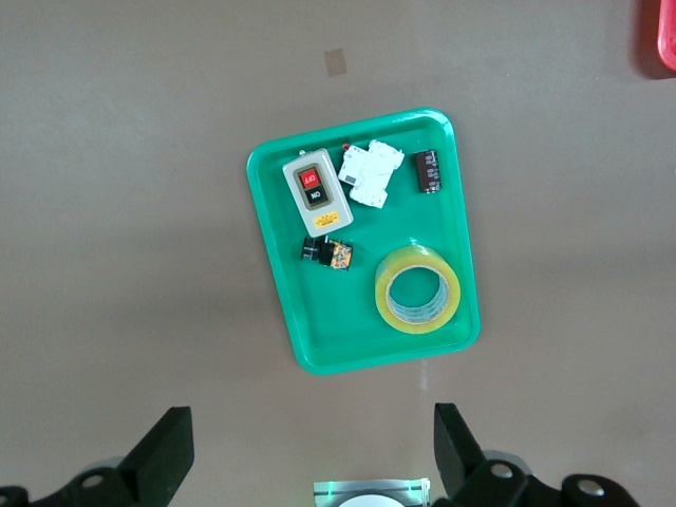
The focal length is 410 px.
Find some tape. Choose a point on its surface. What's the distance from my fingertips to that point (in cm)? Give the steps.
Where the fingertips would meet: at (315, 412), depth: about 16.4 cm
Tape: at (386, 301), depth: about 53.7 cm
Forward = object depth - fingertip depth = 53.7 - 16.4 = 37.3 cm
Right of the fingertips: about 6.9 cm
Down from the fingertips: about -0.5 cm
Total distance = sqrt(forward^2 + right^2 + down^2) = sqrt(37.3^2 + 6.9^2 + (-0.5)^2) = 37.9 cm
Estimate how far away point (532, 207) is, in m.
0.547
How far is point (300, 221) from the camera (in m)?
0.553
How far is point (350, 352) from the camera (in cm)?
60.4
